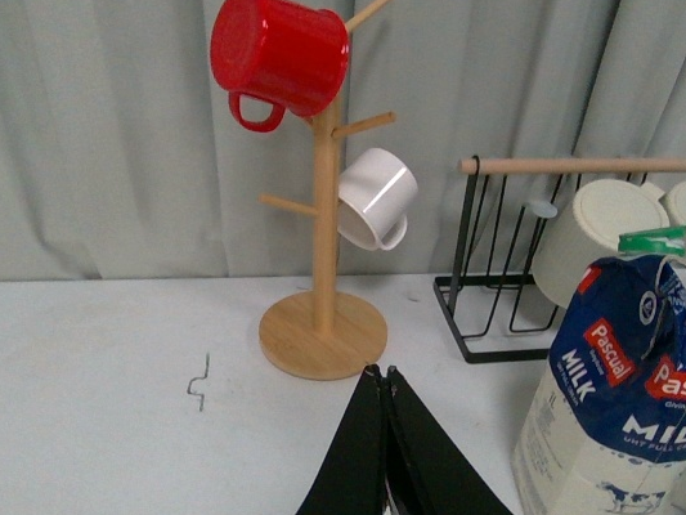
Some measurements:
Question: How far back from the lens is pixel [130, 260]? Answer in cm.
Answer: Roughly 56.1cm.

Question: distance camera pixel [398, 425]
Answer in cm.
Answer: Roughly 8.0cm.

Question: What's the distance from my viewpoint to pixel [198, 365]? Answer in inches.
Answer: Roughly 18.5in.

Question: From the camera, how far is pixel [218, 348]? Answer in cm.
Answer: Roughly 49.0cm.

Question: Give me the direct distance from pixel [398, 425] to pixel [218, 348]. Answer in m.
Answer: Roughly 0.434m.

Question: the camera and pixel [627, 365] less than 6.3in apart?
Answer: No.

